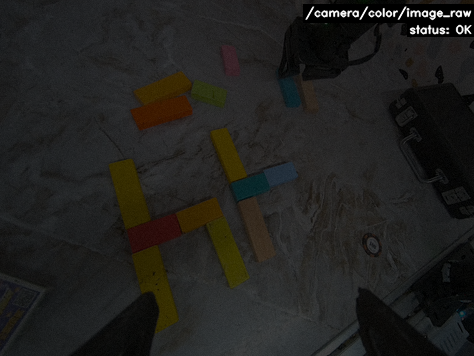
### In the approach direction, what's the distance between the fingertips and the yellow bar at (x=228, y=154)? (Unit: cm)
25.4

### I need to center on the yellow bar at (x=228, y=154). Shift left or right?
left

